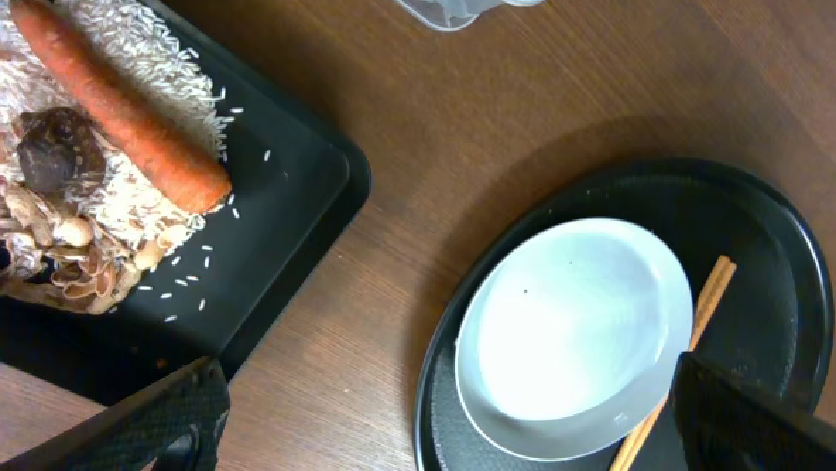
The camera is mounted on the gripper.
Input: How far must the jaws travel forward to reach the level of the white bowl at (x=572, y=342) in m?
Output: About 0.198 metres.
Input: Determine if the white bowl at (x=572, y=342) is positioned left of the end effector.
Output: No.
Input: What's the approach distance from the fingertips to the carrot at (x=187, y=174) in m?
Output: About 0.142 metres.
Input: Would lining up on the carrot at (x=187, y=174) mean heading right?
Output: No.
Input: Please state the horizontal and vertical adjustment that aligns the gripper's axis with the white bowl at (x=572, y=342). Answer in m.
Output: Right by 0.090 metres, down by 0.165 metres.
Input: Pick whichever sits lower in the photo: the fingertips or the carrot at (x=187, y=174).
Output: The fingertips.
